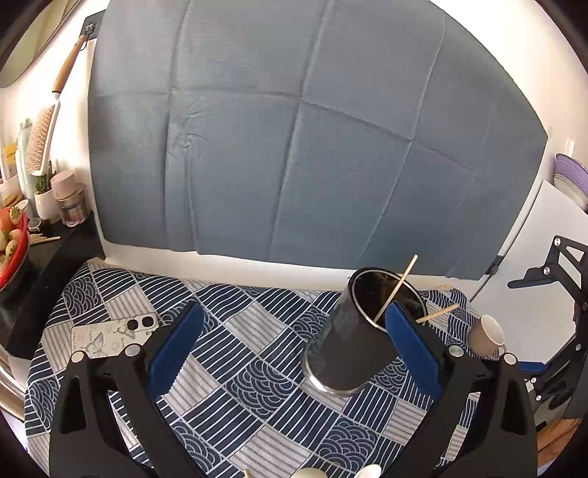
Of the table at 257,368 and the creased grey-blue cloth at 301,154, the shallower in depth is the table.
In this image, the depth of point 471,341 is roughly 36 centimetres.
The nearer to the camera, of point 287,364 and point 325,245, is point 287,364.
The camera sees the white wall at 257,265 at a depth of 45 centimetres.
The camera's distance to point 374,177 is greater than its distance to point 225,83 by 11 centimetres.
From the lens, point 429,177 is about 37 centimetres away.
Point 316,225 lies at roughly 41 centimetres from the camera.
